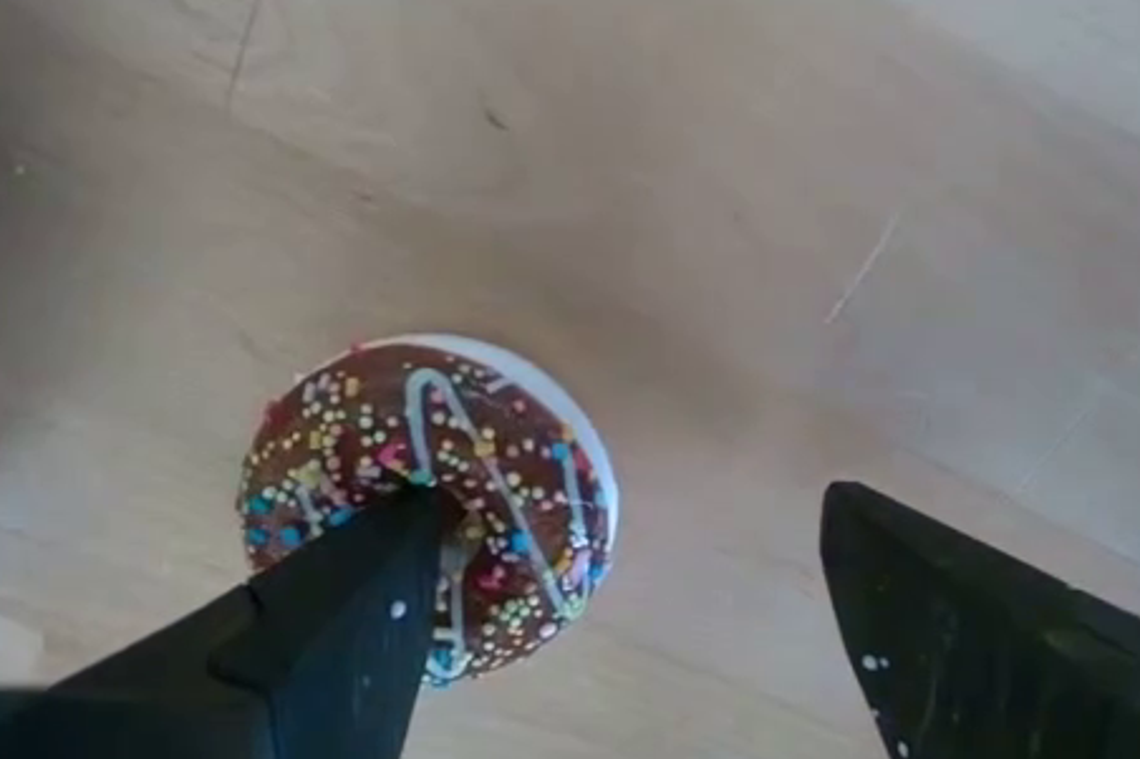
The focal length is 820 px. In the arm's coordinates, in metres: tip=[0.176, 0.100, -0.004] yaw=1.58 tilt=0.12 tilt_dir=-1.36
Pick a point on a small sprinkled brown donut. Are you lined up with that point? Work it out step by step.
Small sprinkled brown donut: pixel (430, 412)
Where the gripper would land: (653, 473)
Gap right in the picture ≈ -0.026 m
Gap up in the picture ≈ 0.020 m
Picture right, in the arm's axes = (cos(yaw), sin(yaw)) = (cos(1.58), sin(1.58)) = (-0.009, 1.000)
Picture up, in the arm's axes = (-sin(yaw), cos(yaw)) = (-1.000, -0.009)
Move = gap right × picture right + gap up × picture up = -0.026 × (-0.009, 1.000) + 0.020 × (-1.000, -0.009) = (-0.020, -0.026) m
New position = tip + move = (0.176, 0.100) + (-0.020, -0.026) = (0.156, 0.074) m
Distance to move = √((-0.020)² + (-0.026)²) = 0.033 m
Lined up (within 0.02 m)? 0.033 ≥ 0.02, so no
